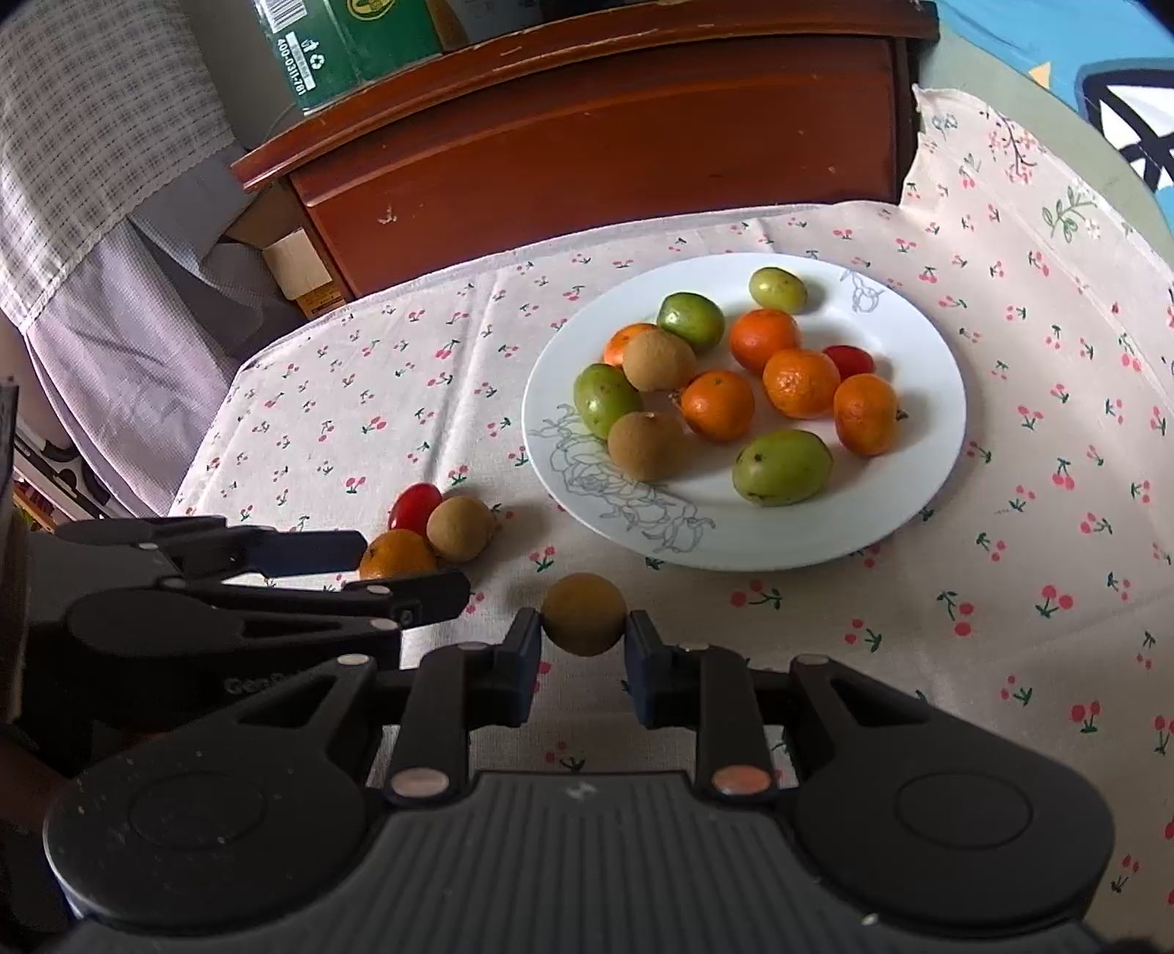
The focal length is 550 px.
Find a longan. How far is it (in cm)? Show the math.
Location: (585, 613)
Endpoints: (575, 655), (591, 573)
Apparent size = sqrt((591 - 575)^2 + (655 - 573)^2) = 84 px
Physical size: about 2.2 cm
Depth = focal length * physical size / apparent size = 550 * 2.2 / 84 = 14.4 cm
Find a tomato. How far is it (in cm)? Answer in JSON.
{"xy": [414, 505], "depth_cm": 23.3}
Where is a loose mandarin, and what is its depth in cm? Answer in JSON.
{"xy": [396, 553], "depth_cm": 20.7}
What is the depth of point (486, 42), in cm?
23.5
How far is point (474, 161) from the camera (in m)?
0.313
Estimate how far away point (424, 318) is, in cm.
36.7
